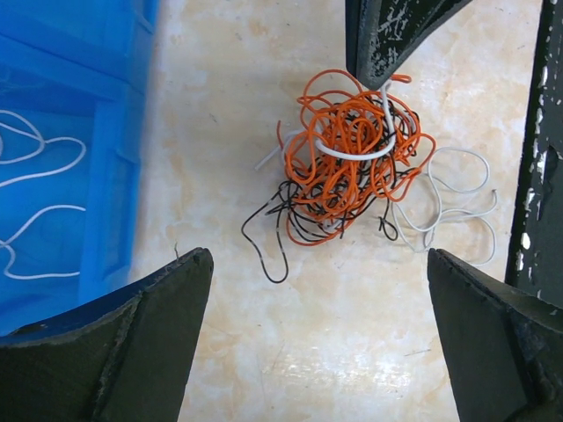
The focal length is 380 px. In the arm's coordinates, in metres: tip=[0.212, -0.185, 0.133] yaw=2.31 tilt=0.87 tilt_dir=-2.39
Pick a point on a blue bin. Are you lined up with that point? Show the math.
Blue bin: at (0, 74)
Where the gripper would land if it went straight down: (319, 237)
Gap right in the picture ≈ -0.153 m
Gap up in the picture ≈ 0.084 m
Picture right, in the arm's axes = (cos(yaw), sin(yaw)) = (cos(2.31), sin(2.31)) = (-0.674, 0.739)
Picture up, in the arm's axes = (-sin(yaw), cos(yaw)) = (-0.739, -0.674)
Move = gap right × picture right + gap up × picture up = -0.153 × (-0.674, 0.739) + 0.084 × (-0.739, -0.674) = (0.041, -0.170) m
Goal = tip + move = (0.212, -0.185) + (0.041, -0.170) = (0.253, -0.355) m
Distance to move = √(0.041² + (-0.170)²) = 0.175 m
Lined up (within 0.02 m)? 0.175 ≥ 0.02, so no
